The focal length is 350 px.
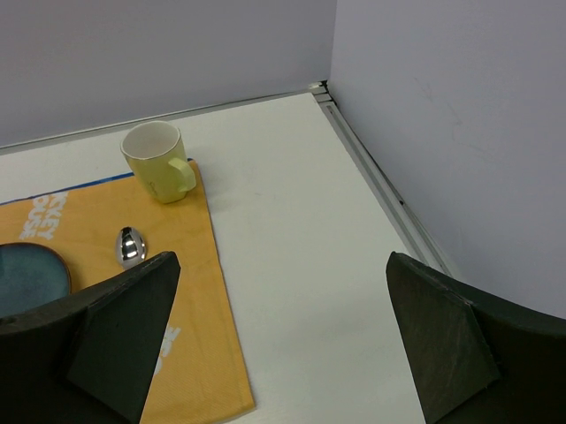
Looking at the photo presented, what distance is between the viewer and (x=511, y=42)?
33.6 cm

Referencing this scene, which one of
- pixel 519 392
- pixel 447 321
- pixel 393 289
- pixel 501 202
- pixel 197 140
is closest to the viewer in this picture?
pixel 519 392

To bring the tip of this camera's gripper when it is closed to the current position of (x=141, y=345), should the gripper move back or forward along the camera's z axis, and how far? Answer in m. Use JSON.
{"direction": "back", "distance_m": 0.037}

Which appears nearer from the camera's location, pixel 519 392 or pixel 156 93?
pixel 519 392

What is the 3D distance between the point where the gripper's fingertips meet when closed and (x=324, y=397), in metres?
0.296

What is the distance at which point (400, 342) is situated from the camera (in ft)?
1.348

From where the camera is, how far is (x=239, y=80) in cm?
71.3

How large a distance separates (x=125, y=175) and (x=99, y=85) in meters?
0.190

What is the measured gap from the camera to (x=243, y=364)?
0.398 m

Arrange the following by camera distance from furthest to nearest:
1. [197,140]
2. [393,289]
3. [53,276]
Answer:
1. [197,140]
2. [53,276]
3. [393,289]

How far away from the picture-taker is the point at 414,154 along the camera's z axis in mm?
534

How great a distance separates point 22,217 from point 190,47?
40.4cm

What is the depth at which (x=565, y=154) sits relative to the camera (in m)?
0.314

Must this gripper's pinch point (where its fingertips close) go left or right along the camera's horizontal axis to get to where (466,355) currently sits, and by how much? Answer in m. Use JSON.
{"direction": "right", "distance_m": 0.045}

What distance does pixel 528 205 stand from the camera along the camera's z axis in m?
0.363

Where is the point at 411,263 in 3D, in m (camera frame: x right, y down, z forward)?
(0.047, 0.019, 0.123)

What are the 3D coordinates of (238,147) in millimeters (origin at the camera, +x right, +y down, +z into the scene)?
(-75, -114, 631)

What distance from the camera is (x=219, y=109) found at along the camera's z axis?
726mm

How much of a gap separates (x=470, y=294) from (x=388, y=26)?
527 millimetres

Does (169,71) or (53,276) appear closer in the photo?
(53,276)

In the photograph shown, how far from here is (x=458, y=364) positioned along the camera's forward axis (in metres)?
0.087

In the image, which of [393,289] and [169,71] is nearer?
[393,289]

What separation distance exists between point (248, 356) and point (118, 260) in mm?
222

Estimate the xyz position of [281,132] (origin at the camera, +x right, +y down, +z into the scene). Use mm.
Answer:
(3, -146, 655)

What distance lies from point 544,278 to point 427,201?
194 millimetres

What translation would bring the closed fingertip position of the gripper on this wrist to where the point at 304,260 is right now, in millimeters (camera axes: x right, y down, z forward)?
(34, 48, 335)

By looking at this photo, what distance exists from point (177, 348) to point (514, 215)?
0.415 m
